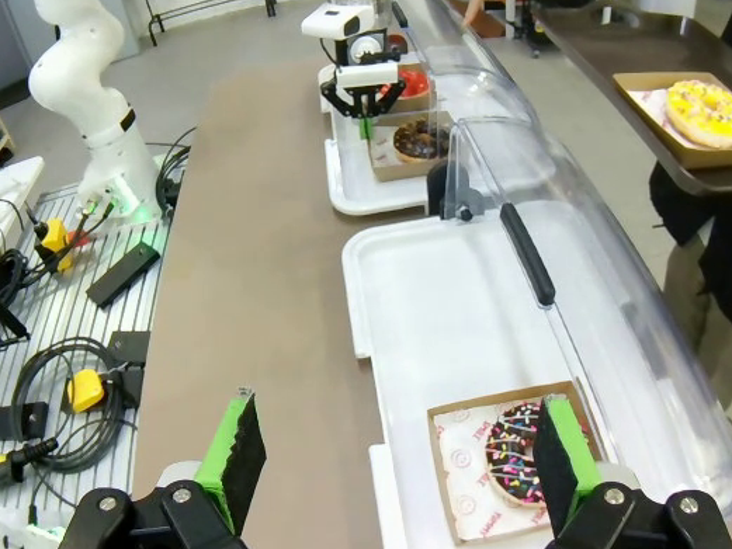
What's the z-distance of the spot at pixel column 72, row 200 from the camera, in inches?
About 41.6 inches.

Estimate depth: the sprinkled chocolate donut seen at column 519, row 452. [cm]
About 40.1 centimetres.

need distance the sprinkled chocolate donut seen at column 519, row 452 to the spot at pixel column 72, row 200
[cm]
About 110.3 centimetres.

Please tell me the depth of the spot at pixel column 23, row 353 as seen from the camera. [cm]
About 78.2 centimetres.

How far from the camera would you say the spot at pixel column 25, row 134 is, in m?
About 3.063 metres.

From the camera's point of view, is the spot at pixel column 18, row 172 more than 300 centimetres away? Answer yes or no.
No.

